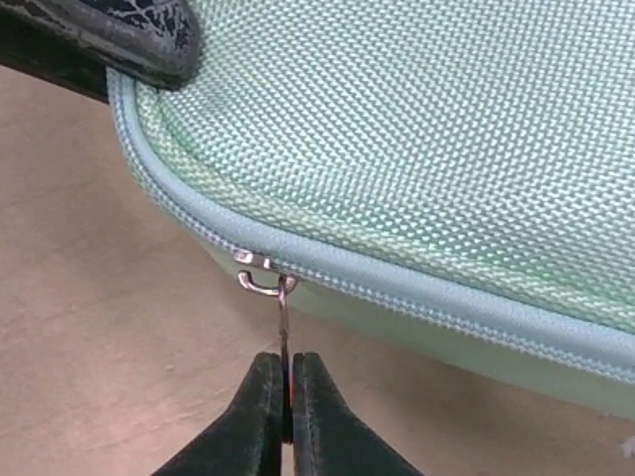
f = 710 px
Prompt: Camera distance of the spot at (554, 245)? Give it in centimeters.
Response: Looking through the camera, the spot at (554, 245) is about 12.2 centimeters away.

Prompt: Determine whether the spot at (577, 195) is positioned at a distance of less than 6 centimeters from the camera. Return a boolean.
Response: false

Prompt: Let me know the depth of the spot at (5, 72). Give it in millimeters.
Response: Relative to the camera, the spot at (5, 72) sits at a depth of 241 millimeters.

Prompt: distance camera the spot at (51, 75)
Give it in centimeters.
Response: The spot at (51, 75) lies at roughly 14.4 centimeters from the camera.

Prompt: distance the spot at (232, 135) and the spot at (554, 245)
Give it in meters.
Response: The estimated distance from the spot at (554, 245) to the spot at (232, 135) is 0.062 meters.

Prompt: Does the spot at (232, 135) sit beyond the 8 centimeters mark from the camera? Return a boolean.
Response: true

